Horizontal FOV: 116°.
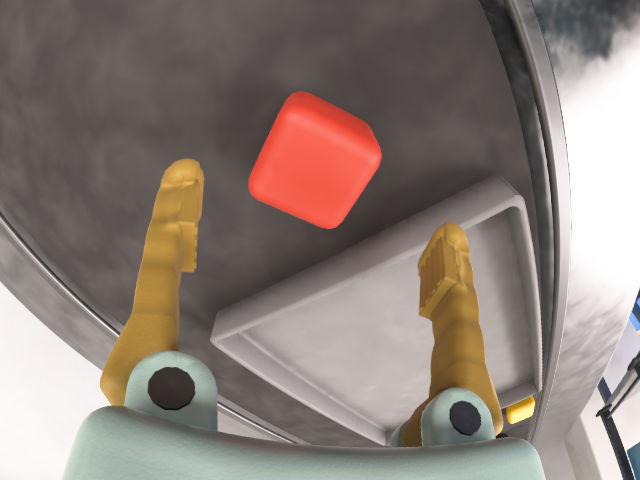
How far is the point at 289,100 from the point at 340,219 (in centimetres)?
7.3

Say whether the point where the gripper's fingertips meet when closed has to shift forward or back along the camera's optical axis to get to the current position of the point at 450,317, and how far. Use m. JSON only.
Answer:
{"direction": "back", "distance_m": 0.037}

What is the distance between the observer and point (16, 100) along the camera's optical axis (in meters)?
0.169

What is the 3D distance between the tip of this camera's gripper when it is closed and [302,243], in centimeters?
12.8

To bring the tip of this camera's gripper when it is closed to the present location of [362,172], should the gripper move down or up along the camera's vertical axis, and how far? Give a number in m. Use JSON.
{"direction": "up", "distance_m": 0.025}

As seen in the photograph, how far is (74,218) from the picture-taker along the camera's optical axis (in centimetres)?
24.6

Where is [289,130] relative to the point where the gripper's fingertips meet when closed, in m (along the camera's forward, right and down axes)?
(0.011, -0.015, -0.043)

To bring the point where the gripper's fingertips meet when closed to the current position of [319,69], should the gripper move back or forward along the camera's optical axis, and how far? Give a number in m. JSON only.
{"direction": "forward", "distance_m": 0.045}

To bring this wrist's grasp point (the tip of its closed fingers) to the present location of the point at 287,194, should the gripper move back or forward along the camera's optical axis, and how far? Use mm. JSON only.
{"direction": "forward", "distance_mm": 32}

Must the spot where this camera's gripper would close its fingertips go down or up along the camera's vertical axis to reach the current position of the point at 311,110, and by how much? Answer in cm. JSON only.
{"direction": "up", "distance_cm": 5.4}

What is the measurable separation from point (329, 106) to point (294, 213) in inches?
2.64

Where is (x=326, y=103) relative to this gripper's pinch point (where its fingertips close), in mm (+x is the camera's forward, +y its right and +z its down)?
(43, 4, -72)

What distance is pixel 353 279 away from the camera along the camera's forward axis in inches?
9.10

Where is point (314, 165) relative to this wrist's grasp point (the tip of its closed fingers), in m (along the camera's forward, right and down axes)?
(0.022, -0.003, -0.028)

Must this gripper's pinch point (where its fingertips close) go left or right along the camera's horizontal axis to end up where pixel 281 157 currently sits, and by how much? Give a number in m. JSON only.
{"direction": "left", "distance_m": 0.020}

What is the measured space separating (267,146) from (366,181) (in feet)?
0.181

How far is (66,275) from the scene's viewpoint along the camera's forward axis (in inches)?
12.21

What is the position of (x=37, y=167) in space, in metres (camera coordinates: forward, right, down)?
(0.211, -0.270, -0.069)

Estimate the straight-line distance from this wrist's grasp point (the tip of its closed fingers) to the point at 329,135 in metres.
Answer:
0.043

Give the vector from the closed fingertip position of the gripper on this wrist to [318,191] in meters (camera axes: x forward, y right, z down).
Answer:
(0.031, -0.001, -0.016)
